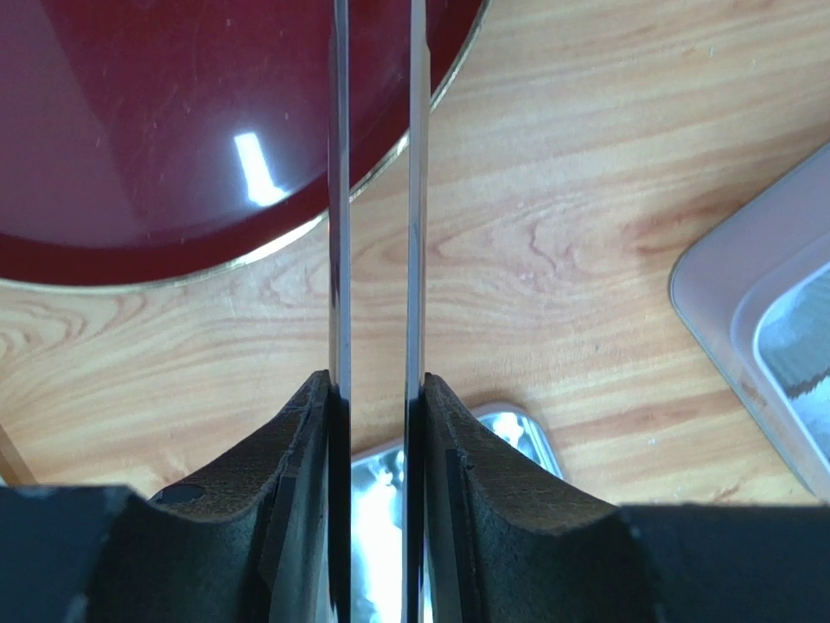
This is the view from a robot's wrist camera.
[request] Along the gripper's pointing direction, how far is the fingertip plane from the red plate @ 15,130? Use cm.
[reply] ~10.4 centimeters
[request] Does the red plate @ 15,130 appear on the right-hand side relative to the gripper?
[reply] no
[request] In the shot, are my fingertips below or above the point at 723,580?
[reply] above
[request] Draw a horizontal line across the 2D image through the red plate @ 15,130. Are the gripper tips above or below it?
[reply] below
